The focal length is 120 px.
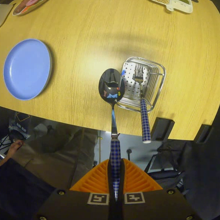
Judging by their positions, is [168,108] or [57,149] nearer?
[168,108]

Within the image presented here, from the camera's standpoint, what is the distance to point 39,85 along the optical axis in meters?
0.31

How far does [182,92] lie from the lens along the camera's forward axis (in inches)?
11.75

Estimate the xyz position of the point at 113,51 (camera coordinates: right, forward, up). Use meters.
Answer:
(0.007, 0.278, 0.170)

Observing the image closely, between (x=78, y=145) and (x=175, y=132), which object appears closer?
(x=175, y=132)

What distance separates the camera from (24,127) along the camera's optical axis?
84.7cm

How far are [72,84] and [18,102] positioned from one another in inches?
8.80

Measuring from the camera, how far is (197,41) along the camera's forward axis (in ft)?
0.76

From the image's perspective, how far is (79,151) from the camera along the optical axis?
1.727 ft

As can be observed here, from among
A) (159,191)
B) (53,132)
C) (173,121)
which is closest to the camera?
(159,191)

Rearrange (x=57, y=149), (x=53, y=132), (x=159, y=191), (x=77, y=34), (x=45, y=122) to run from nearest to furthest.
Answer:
(x=159, y=191)
(x=77, y=34)
(x=57, y=149)
(x=53, y=132)
(x=45, y=122)

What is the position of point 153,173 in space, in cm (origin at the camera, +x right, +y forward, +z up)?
(37.3, 88.9, -64.3)

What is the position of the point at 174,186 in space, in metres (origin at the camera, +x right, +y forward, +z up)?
(0.616, 0.835, -0.846)

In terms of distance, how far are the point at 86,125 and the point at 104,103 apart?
95 millimetres

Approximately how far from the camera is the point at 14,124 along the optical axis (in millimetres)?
837

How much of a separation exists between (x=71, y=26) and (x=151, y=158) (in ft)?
4.89

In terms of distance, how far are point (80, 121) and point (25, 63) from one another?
0.916ft

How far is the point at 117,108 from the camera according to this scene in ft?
1.11

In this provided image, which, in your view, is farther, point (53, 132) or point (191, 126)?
point (53, 132)

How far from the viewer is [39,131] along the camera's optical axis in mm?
1250

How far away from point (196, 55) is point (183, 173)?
3.559 feet

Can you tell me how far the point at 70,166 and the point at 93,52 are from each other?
429 mm

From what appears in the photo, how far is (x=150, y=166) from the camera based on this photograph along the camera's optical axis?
1292mm
